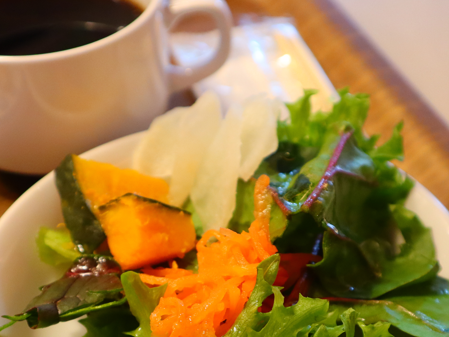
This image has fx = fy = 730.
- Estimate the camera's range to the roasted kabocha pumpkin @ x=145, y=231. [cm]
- 22.4 cm, roughly.
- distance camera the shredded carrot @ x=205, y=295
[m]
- Roughly 0.206 m from the viewpoint.
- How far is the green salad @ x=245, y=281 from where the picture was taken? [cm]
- It's 20.5 cm away.
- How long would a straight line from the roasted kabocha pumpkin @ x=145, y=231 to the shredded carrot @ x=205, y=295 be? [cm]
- Approximately 3.2 cm.
